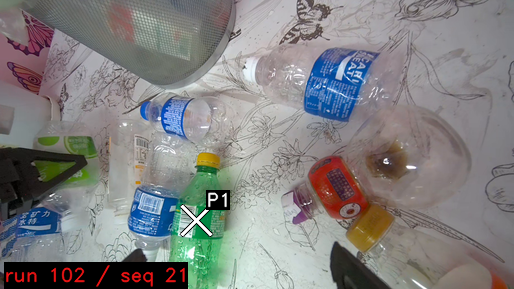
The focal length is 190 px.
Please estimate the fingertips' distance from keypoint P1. 0.123 m
